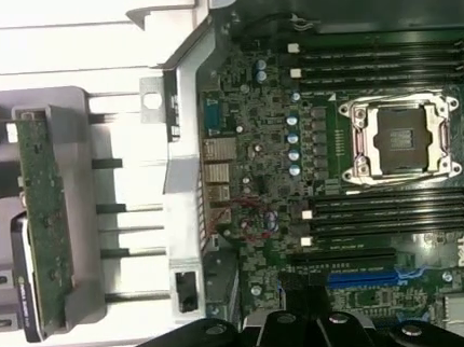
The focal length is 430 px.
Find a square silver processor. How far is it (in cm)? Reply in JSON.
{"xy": [399, 133], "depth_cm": 35.9}
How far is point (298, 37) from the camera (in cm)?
35.0
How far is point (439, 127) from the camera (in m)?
0.359
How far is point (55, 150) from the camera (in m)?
0.344
